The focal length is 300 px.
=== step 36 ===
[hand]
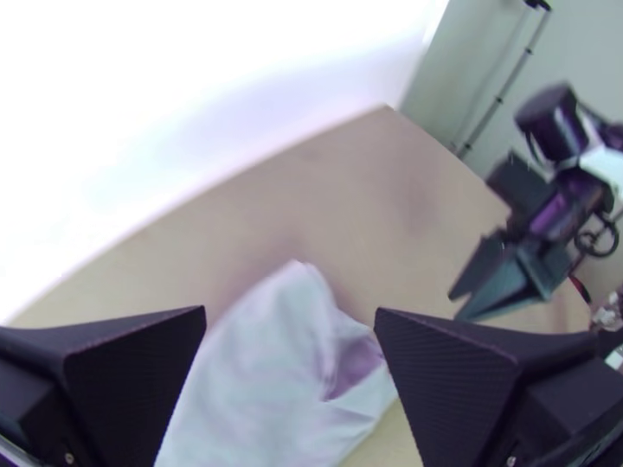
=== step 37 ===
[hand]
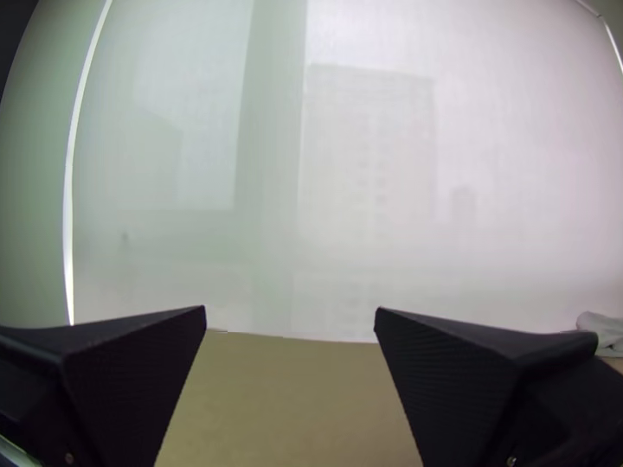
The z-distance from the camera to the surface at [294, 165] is 57 cm.
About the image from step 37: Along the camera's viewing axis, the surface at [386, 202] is 58 cm out.
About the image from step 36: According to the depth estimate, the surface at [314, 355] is 29 cm from the camera.
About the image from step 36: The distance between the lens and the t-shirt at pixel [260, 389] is 26 cm.
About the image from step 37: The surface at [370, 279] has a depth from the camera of 58 cm.
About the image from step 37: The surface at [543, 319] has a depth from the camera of 58 cm.
